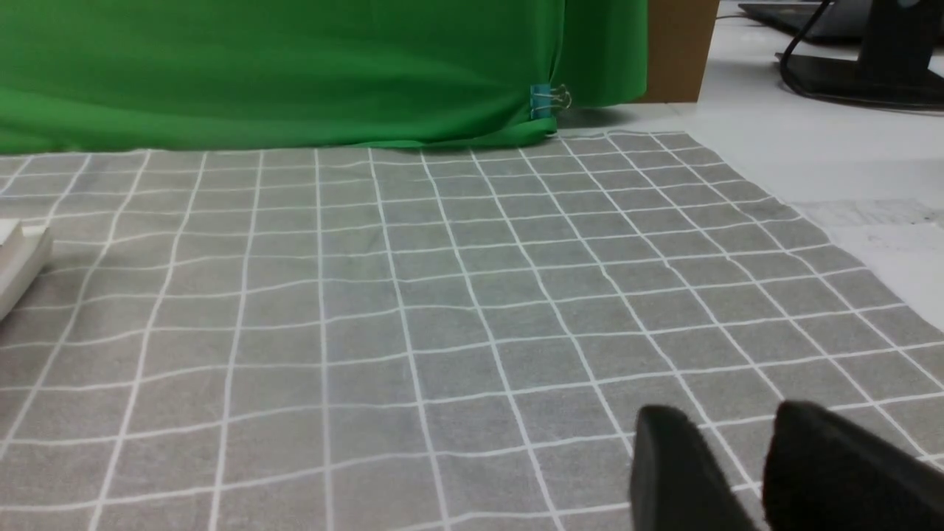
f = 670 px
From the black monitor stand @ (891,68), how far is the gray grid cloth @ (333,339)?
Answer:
Approx. 27.6 inches
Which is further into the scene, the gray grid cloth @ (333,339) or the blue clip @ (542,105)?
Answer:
The blue clip
